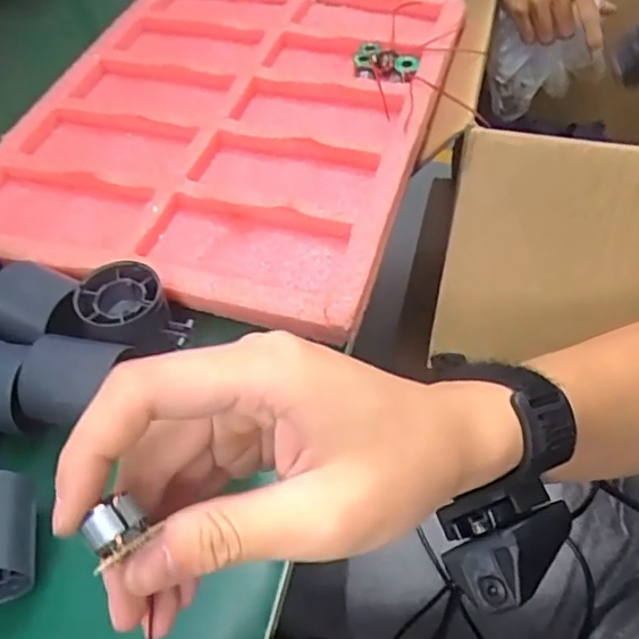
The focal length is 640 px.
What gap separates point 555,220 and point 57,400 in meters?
0.383

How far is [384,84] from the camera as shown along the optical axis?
1.855ft

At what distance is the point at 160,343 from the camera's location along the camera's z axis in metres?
0.411

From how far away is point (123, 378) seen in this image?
6.96 inches

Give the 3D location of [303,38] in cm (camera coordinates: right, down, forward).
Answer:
(-1.6, -28.1, 65.1)

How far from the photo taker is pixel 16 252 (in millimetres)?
461

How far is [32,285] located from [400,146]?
0.294 m

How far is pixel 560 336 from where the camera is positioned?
1.748 ft

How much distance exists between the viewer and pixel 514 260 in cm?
51.7

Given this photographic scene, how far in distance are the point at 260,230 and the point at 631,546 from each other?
0.337 metres

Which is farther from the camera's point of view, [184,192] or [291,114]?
[291,114]

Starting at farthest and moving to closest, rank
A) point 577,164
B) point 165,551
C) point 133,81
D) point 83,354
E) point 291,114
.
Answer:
point 133,81 > point 291,114 > point 577,164 > point 83,354 > point 165,551

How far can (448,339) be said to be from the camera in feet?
1.761

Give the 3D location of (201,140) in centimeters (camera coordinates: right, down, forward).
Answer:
(-9.9, -15.0, 54.3)

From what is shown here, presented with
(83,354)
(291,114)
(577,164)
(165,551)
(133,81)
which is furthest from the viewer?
(133,81)

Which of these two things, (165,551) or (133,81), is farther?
(133,81)

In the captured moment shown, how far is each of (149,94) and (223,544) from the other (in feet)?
1.743

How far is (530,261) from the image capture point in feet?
1.699

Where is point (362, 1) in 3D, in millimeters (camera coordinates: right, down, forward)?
(45, -330, 681)

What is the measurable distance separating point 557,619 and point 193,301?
1.128 feet

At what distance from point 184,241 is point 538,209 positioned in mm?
271

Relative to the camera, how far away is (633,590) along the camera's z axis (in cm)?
42.3

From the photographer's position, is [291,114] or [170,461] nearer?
[170,461]
